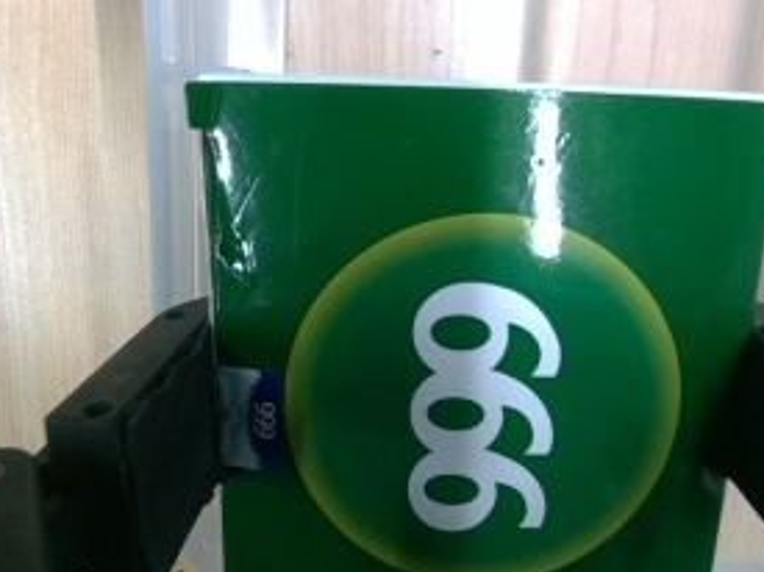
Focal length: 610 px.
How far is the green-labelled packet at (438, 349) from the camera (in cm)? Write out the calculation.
Real span ≈ 7.1 cm
Edge pixels: (220, 349), (740, 349)
Apparent span = 740 - 220 = 520 px
Distance = focal length · real span / apparent span = 610 · 7.1 / 520 = 8.3 cm
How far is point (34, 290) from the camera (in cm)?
19.6
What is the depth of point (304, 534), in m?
0.087
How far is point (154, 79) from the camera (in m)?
0.187
